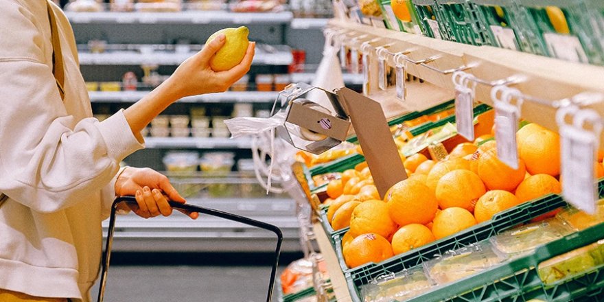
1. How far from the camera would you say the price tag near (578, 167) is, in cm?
Approx. 111.6 centimetres
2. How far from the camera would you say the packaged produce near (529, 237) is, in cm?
Approx. 160.1 centimetres
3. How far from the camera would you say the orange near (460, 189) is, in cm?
Approx. 177.8 centimetres
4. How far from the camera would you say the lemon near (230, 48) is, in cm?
Approx. 167.1 centimetres
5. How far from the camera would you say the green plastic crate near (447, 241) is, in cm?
Approx. 169.8 centimetres
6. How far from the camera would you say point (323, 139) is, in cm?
Approx. 184.8 centimetres
